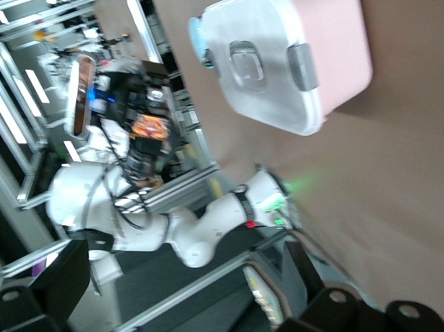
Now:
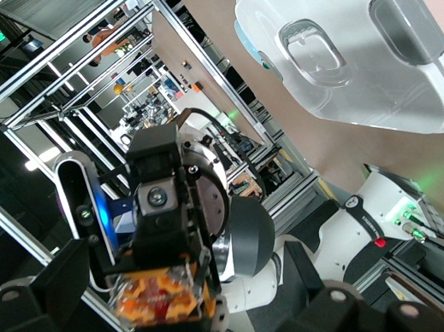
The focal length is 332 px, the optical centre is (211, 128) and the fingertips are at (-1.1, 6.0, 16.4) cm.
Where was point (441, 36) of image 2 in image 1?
[316, 78]
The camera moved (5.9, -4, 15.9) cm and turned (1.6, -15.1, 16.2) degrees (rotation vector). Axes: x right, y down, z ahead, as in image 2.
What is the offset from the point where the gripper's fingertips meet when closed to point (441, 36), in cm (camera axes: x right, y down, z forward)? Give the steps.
Match in image 1: (316, 78)
Lens distortion: small, but there's too little parallax to triangulate reliably
Depth by eye: about 24.9 cm
Right of the camera: about 17.5 cm
Down from the camera: about -7.0 cm
From the fingertips = (right, down, depth) - fingertips = (17.5, -7.0, 24.9) - (-1.1, 6.0, 16.4) = (18.6, -13.0, 8.5) cm
If I closed now, would that point be between the fingertips? no
